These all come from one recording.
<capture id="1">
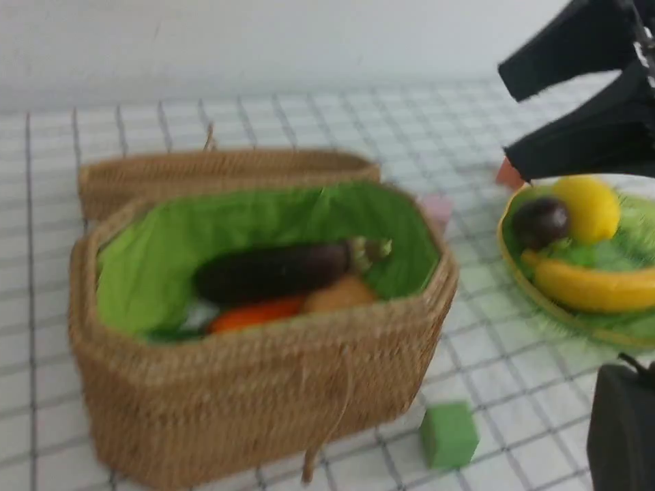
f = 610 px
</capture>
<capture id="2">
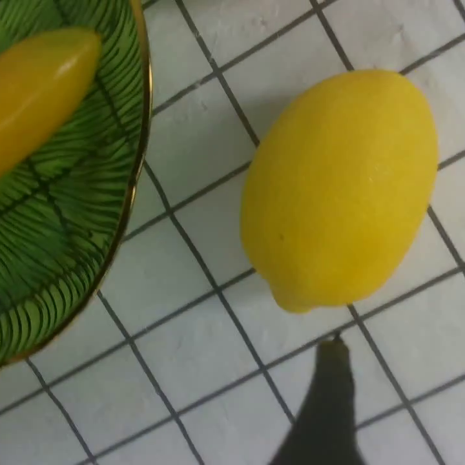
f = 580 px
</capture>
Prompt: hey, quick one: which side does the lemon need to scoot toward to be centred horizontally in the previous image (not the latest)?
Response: left

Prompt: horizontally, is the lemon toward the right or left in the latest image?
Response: right

